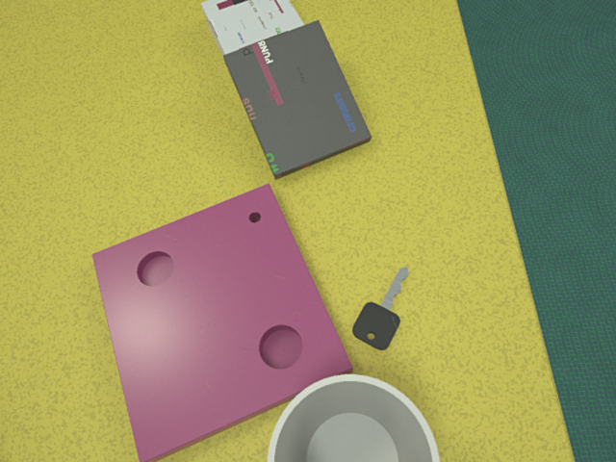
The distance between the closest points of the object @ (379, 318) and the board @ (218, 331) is 0.9 cm.
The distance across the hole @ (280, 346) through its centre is 2.3 cm.
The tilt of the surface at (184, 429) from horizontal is 0°.
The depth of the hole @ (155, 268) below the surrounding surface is 0.8 cm.
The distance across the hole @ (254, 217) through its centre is 0.7 cm.
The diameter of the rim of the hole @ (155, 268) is 2.2 cm.
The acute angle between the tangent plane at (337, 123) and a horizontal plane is 20°.
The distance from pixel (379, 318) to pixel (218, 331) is 8.8 cm.
